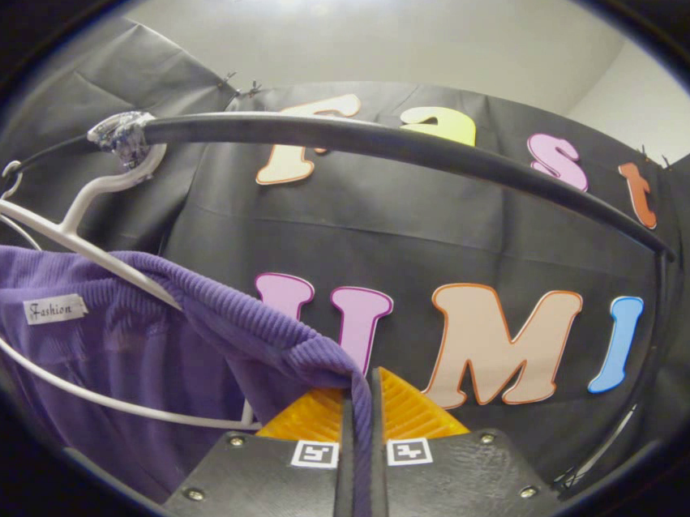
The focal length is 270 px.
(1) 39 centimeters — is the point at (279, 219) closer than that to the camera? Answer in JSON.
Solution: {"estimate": false}
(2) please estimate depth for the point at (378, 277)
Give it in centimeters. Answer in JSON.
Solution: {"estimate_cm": 49}
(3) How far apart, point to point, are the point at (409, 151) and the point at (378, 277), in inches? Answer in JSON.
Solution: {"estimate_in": 16}
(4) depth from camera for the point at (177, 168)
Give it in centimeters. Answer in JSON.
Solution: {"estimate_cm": 60}
